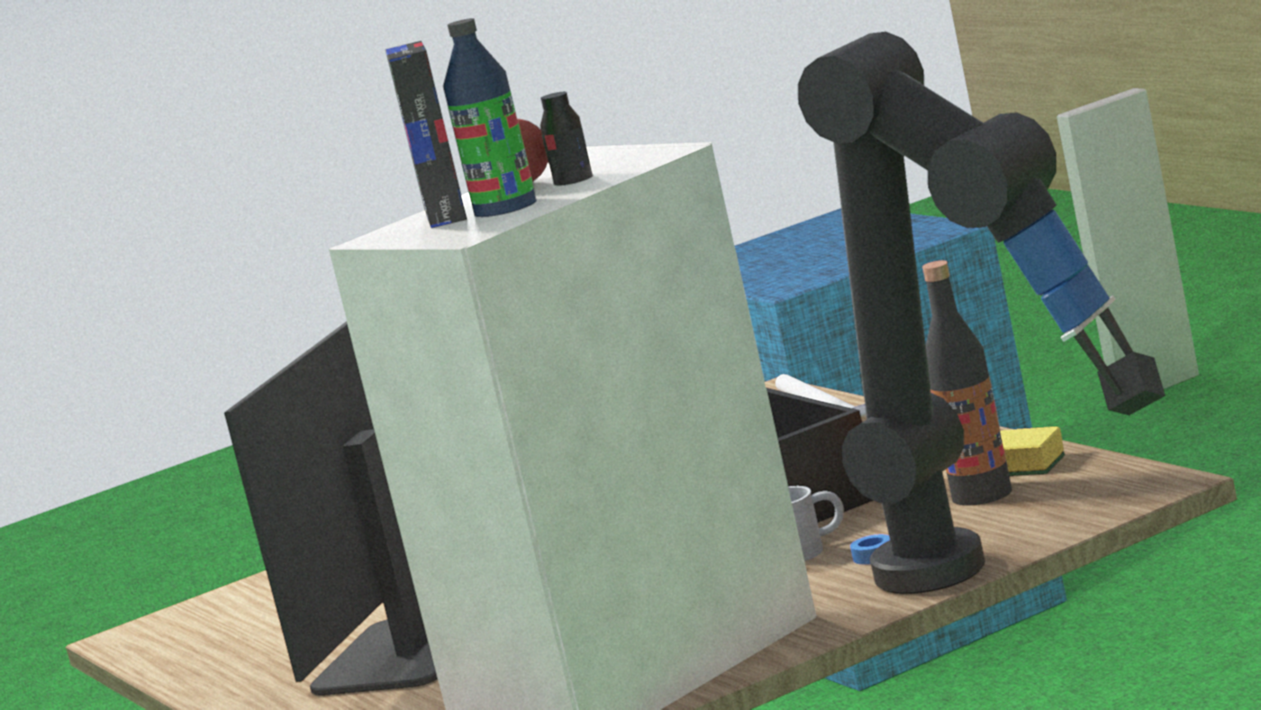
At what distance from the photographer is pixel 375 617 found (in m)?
3.961

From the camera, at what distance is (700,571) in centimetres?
346.2

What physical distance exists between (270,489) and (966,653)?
2570 mm

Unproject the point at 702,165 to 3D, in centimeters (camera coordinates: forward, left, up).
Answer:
(345.0, -7.9, 20.9)

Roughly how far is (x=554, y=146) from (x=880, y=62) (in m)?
0.372

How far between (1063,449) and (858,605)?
19.22 inches

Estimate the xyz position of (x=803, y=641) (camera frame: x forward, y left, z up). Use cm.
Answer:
(353.0, -19.6, -32.3)

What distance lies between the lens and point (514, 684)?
11.132 ft

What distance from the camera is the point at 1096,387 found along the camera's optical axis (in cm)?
729.7

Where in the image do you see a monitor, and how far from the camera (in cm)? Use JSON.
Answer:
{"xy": [329, 523], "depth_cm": 364.6}

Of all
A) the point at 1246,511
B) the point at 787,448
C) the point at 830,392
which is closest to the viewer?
the point at 787,448

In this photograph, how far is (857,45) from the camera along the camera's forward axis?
3457 mm

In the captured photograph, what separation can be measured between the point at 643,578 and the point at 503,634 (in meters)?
0.164

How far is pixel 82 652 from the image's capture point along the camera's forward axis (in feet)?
13.434

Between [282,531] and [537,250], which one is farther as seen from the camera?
[282,531]

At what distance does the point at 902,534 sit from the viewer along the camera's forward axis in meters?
3.609

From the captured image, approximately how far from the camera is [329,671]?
3.766m

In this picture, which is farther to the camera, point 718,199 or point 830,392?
point 830,392
